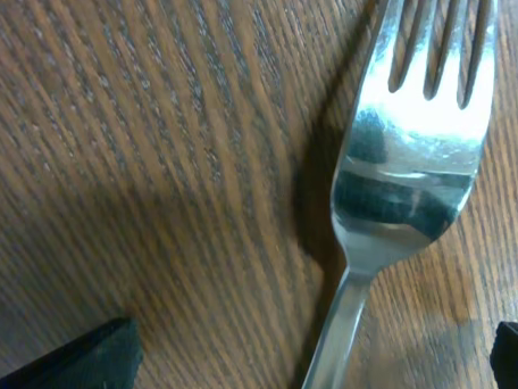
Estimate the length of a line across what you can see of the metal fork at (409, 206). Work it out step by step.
Actual span ~ 2.5 cm
Opposite edges: (331, 187), (456, 218)
Span in pixels = sqrt((456 - 331)**2 + (218 - 187)**2) = 129 px
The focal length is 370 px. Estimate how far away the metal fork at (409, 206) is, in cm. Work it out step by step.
Depth = focal length * actual span / span in pixels = 370 * 2.5 / 129 = 7.2 cm
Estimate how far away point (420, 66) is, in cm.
6.7
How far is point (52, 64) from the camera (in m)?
0.074
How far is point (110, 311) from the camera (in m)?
0.094
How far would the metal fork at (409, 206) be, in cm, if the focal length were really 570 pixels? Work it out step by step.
Depth = focal length * actual span / span in pixels = 570 * 2.5 / 129 = 11.0 cm
